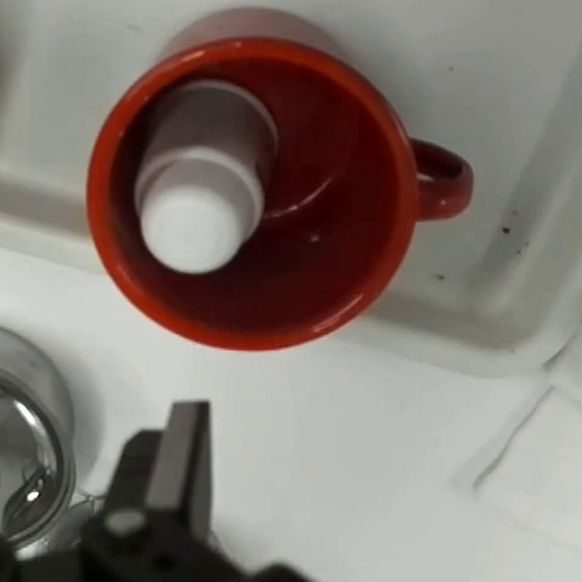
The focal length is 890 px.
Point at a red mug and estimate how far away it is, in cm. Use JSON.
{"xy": [363, 181], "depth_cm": 28.3}
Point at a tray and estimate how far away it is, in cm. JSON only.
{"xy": [531, 11], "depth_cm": 29.8}
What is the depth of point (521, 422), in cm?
38.2
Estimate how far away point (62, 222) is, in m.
0.312
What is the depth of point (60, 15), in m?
0.295
